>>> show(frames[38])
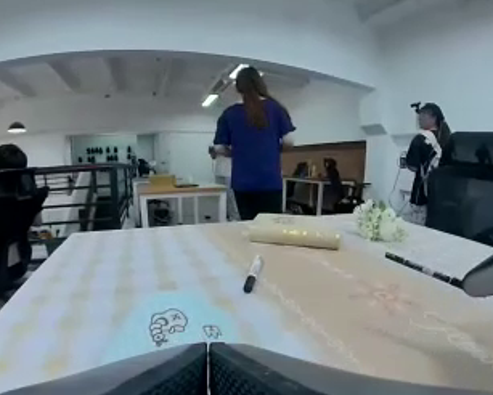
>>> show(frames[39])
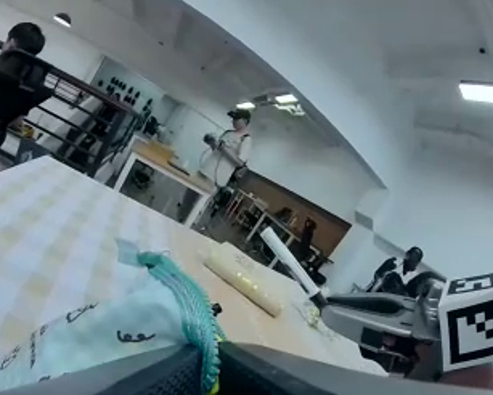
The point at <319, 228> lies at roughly four hundred thirty-eight centimetres from the camera.
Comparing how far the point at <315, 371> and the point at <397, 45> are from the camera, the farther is the point at <397, 45>.
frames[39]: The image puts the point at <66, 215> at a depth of thirty-seven centimetres.
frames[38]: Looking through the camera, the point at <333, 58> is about three hundred ten centimetres away.
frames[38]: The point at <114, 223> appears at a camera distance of two hundred thirty-eight centimetres.
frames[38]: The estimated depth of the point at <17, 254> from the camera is one hundred five centimetres.
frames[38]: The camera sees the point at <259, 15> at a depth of two hundred sixty-five centimetres.
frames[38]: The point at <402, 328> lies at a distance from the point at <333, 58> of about three hundred sixty-two centimetres.
